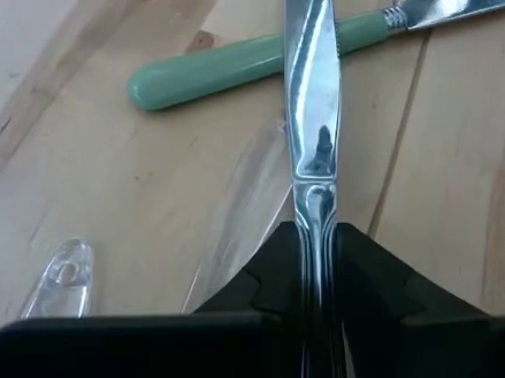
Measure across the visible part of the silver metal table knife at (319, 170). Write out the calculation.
Physical size ~ 1.2 cm
Edge pixels: (292, 170), (335, 170)
Size in pixels = 335 - 292 = 43 px
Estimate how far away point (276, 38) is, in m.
0.123
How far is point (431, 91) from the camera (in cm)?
12.3
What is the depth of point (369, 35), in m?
0.126
